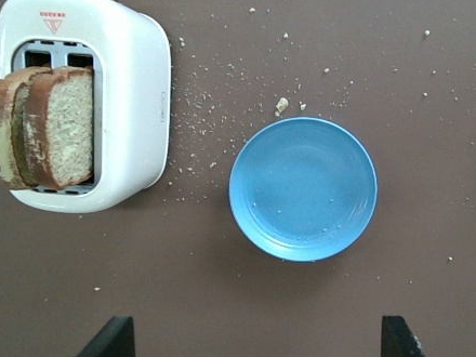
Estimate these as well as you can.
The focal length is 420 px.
I'm trying to figure out which is smaller in real life, the plate near (302,181) or the slice. Which is it?
Options: the slice | the plate
Answer:
the slice
Could you check if the plate near (302,181) is to the left or right of the toaster in this image?
Options: right | left
Answer:
right
From the camera's point of view, does the plate near (302,181) need to move closer or farther to get to the slice?
Options: farther | closer
Answer:
closer
Which way must the slice move to reach the plate near (302,181), left or right?
Options: right | left
Answer:
right
Which way does the toaster need to move relative to the camera to reach the plate near (302,181), farther or closer?
Options: farther | closer
Answer:
farther
To reach the slice, which vertical direction in the picture must the toaster travel?
Options: up | down
Answer:
down
is the toaster down or up from the plate near (302,181) in the photo? one word answer
Options: up | down
Answer:
up
